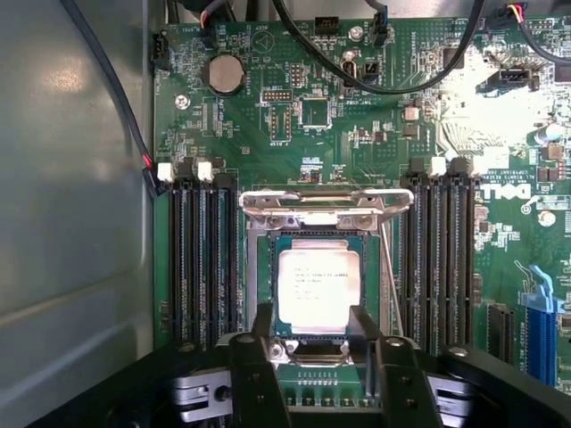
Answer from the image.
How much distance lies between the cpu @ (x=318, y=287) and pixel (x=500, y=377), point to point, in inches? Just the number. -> 4.1
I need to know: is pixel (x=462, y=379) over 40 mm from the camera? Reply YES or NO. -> YES
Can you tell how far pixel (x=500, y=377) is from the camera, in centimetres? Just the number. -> 8.7
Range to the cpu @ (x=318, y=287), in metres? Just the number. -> 0.186
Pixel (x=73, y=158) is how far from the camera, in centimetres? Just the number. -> 13.2
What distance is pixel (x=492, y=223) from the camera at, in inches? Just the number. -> 7.4
